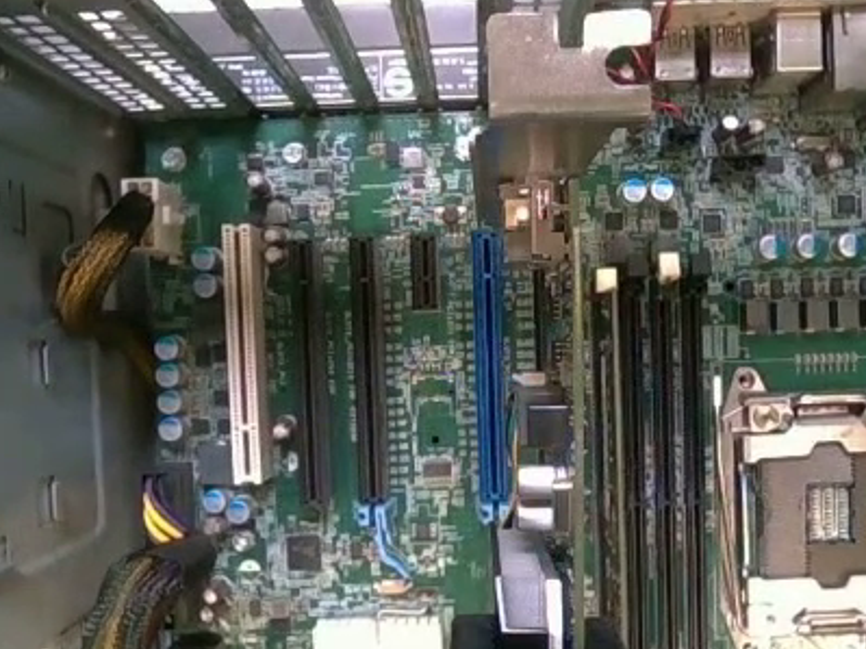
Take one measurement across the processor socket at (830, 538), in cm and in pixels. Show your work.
Actual span ~ 8.2 cm
Opposite edges: (827, 393), (833, 632)
Span in pixels = sqrt((833 - 827)**2 + (632 - 393)**2) = 239 px
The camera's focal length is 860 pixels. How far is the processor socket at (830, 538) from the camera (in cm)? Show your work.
Distance = focal length * actual span / span in pixels = 860 * 8.2 / 239 = 29.5 cm
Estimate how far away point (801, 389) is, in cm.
29.1
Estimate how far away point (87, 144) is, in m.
0.264
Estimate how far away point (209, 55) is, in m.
0.230
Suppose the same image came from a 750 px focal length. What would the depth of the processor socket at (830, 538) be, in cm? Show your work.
Distance = focal length * actual span / span in pixels = 750 * 8.2 / 239 = 25.7 cm
